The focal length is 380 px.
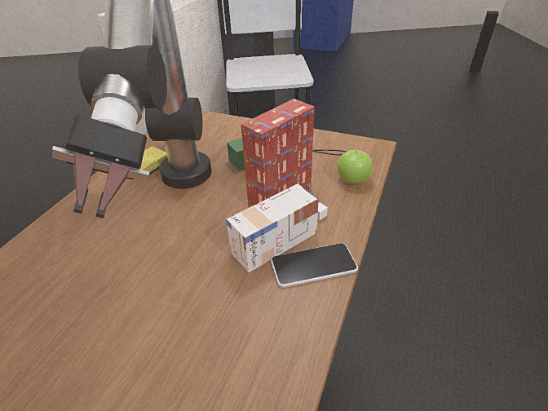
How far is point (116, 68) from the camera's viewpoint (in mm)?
568

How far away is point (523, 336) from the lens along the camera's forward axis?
1.330 meters

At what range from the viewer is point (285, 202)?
0.733 m

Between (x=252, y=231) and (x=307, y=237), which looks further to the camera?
(x=307, y=237)

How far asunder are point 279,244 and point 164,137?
14.32 inches

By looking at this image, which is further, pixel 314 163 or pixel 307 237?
pixel 314 163

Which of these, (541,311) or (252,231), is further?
(541,311)

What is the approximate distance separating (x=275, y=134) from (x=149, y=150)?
1.444 ft

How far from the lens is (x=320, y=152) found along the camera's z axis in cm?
103.2

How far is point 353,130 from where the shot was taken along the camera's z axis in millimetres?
2427

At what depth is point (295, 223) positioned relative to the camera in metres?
0.735

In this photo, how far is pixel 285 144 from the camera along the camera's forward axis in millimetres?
770

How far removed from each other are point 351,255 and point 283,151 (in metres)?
0.246

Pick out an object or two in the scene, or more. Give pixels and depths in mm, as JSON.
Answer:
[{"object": "box", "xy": [272, 226], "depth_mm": 694}, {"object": "phone", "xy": [313, 264], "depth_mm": 724}]

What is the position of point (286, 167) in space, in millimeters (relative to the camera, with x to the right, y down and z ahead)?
(27, -80, 807)

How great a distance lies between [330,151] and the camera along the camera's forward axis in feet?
3.407

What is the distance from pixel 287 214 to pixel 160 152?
472 millimetres

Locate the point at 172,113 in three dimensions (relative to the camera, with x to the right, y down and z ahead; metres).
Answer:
(-0.221, -0.200, 0.826)
